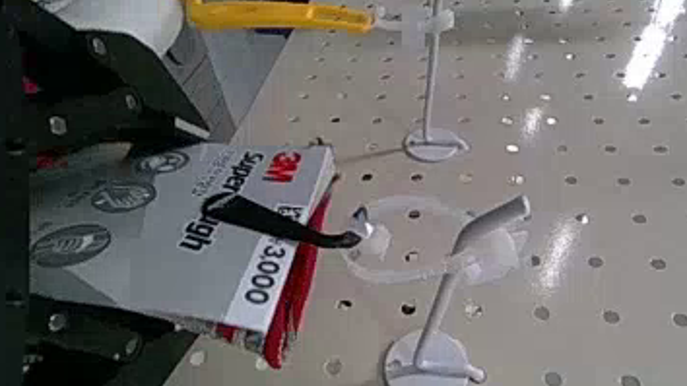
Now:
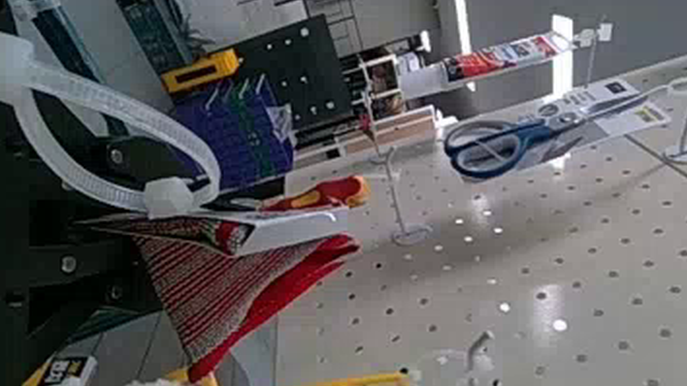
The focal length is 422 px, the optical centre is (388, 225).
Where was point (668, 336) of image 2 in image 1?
[646, 124]
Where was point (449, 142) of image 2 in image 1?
out of view
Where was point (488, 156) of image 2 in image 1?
out of view
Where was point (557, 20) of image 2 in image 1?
out of view
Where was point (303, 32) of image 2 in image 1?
out of view
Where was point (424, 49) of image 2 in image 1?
out of view
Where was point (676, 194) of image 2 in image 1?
out of view
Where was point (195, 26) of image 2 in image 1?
out of view
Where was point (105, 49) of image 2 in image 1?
out of view
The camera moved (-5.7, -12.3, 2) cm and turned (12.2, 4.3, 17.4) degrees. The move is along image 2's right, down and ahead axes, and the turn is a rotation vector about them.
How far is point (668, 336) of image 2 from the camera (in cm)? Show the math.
Same point in image 1: (646, 124)
Lens distortion: small
With the camera's turn undone = (646, 124) rotated by (-12.2, -4.3, -17.4) degrees = (570, 155)
Shift in y = 155 - 336 = -181 px
Pixels from centre = 155 - 225 = -70 px
Depth = (focal length * move down - pixels from centre * move ahead) / shift = (422 * (-12.3) - (-70) * 2) / (-181) = (-5190.6 - (-140)) / (-181) = -5050.6 / (-181) = 27.9 cm
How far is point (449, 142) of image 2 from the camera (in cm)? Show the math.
Same point in image 1: out of view, so can't triangulate
Depth ~ 36.6 cm
